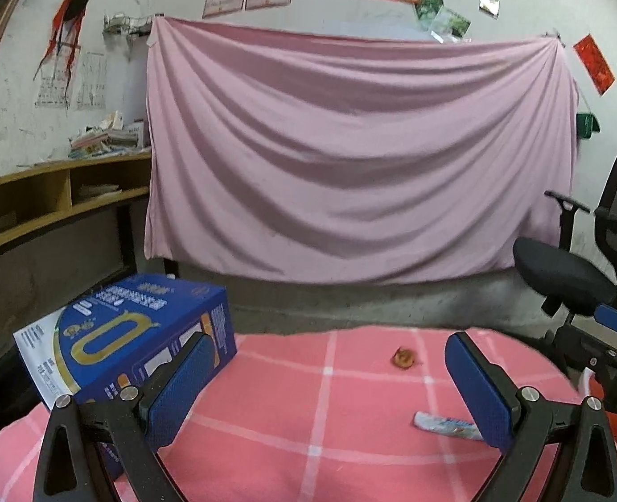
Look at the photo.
* **the blue printed box at pixel 134,339 z-depth:** 146 mm
* **lens-to-pink sheet at pixel 348,156 distance:** 882 mm
* **Euclidean the pink sheet at pixel 348,156–the blue printed box at pixel 134,339:** 862 mm
* **dist point 446,171 to point 507,157:** 294 mm
* **depth to point 430,61:** 753 mm
* **distance from camera to point 194,189:** 937 mm
* **camera range to point 507,157:** 813 mm
